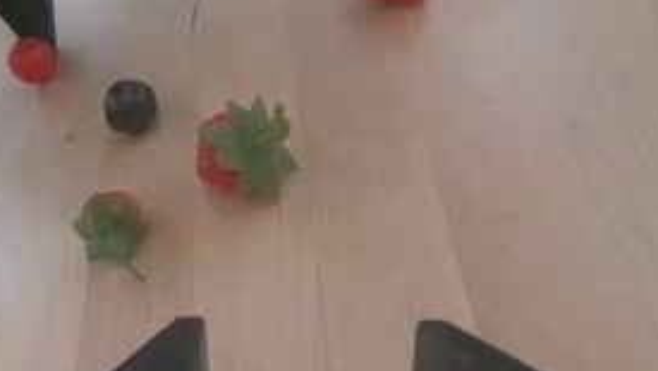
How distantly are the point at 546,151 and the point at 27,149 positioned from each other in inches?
9.79

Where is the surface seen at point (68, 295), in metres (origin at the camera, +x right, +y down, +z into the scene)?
(-0.103, 0.043, 0.297)

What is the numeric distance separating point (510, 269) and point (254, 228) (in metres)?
0.096

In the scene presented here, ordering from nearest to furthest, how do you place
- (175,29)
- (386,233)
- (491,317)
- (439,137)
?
(491,317) < (386,233) < (439,137) < (175,29)

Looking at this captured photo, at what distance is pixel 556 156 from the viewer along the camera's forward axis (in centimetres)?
27.0

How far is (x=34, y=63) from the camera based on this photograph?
412 millimetres

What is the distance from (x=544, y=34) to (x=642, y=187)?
88 millimetres

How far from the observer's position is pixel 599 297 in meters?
0.229

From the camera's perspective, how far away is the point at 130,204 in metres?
0.305

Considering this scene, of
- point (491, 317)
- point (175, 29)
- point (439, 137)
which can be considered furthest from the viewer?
point (175, 29)

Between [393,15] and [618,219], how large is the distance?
15.1 centimetres

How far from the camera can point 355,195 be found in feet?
0.939

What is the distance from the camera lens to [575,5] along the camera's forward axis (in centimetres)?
32.0

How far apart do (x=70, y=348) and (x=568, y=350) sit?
17.2cm

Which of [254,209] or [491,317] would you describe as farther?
[254,209]

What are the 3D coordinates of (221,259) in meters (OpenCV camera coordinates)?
(-0.040, 0.027, 0.284)

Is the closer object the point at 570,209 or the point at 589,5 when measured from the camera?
the point at 570,209

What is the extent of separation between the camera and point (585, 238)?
0.244 meters

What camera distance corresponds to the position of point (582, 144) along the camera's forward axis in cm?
27.0

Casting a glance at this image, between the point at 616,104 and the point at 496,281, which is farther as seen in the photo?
the point at 616,104

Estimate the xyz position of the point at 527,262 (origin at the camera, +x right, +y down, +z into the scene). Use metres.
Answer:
(0.060, 0.024, 0.244)

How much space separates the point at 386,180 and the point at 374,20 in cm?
10.1

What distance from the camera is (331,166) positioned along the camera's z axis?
0.989 ft
